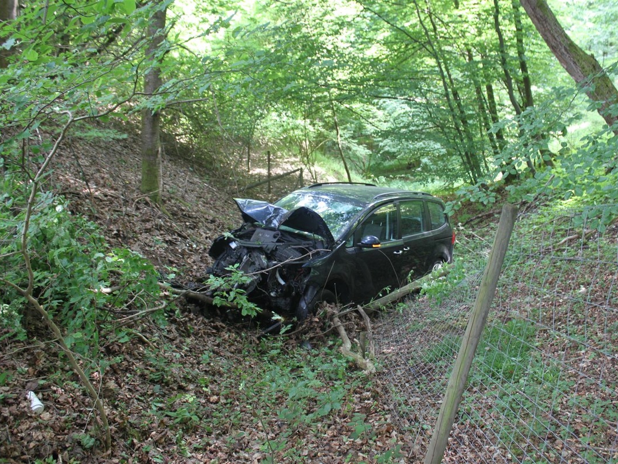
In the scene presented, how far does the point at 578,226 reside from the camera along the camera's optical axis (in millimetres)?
2879

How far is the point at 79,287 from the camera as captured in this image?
363cm

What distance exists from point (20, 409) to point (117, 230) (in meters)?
3.93

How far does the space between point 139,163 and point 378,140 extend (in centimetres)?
876

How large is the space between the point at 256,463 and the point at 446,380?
1.62 metres

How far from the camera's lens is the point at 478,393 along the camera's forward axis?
3.60 m

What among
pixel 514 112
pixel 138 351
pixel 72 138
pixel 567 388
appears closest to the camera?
pixel 567 388

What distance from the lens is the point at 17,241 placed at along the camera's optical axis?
3.23 metres

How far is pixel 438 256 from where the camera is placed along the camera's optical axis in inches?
309

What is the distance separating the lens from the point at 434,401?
383 cm

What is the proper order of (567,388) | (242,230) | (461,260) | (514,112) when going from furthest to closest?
(514,112) → (242,230) → (461,260) → (567,388)

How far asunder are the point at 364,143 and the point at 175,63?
1818 centimetres

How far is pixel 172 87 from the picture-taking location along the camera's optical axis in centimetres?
375

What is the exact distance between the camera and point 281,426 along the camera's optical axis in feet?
13.5

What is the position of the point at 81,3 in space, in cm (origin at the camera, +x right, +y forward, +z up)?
(-149, 311, 150)

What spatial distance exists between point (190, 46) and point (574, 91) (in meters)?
9.96

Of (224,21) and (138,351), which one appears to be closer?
(224,21)

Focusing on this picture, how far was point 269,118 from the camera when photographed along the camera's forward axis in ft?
47.2

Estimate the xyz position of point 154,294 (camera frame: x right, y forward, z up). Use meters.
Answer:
(-1.43, 4.36, -0.58)

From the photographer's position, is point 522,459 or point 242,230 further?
point 242,230

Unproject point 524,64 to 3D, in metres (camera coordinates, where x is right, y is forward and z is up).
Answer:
(5.89, 12.57, 4.57)

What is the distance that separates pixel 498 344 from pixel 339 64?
337 inches

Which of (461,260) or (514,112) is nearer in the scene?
(461,260)
